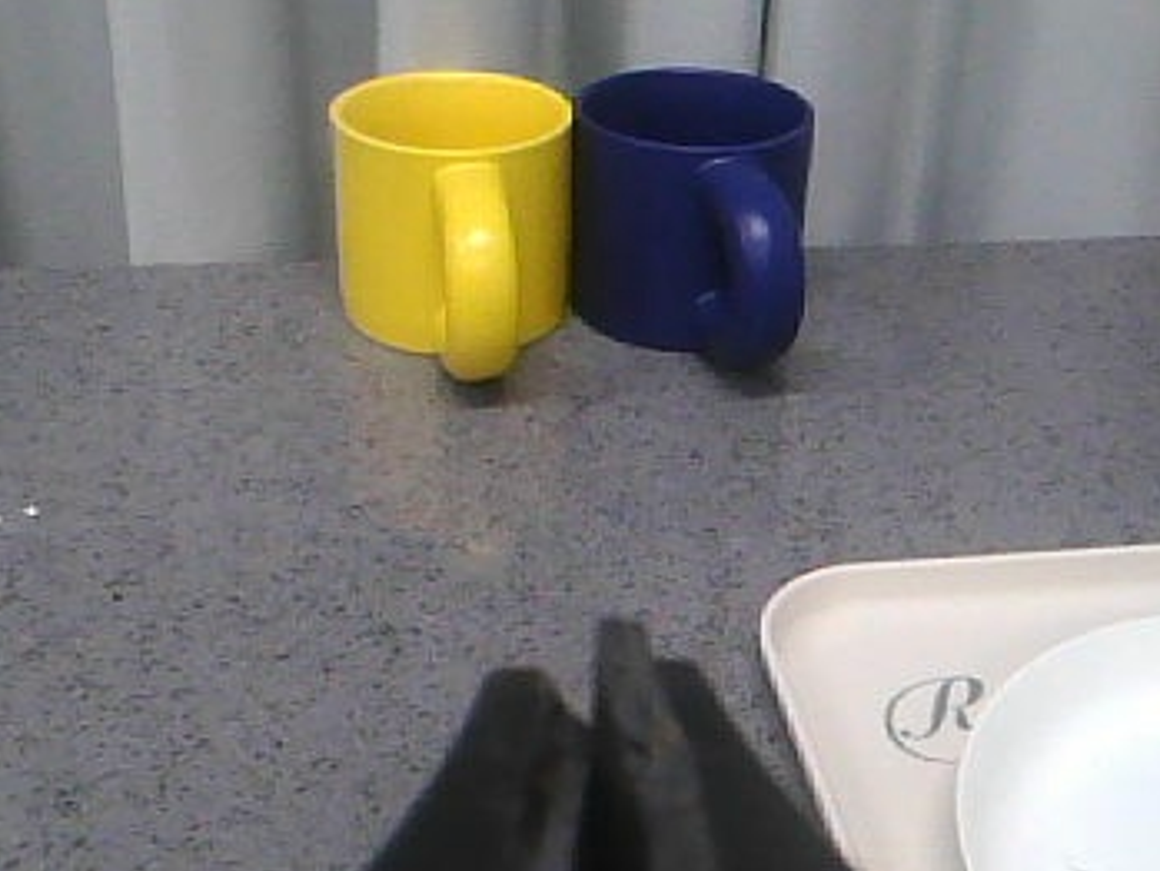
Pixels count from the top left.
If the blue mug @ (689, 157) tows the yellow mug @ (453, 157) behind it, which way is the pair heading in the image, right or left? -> right
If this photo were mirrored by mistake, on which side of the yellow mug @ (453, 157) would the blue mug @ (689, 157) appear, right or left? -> left
